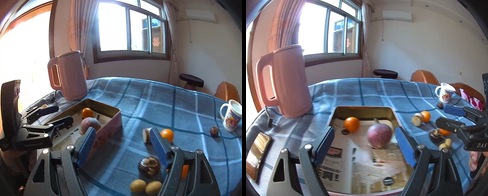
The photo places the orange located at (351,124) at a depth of eight inches.
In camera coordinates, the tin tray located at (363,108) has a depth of nine inches.
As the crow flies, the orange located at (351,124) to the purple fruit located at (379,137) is three inches.
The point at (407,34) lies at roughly sixty-eight inches from the camera.
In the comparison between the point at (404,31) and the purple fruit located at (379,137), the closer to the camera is the purple fruit located at (379,137).
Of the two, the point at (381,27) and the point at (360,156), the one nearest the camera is the point at (360,156).
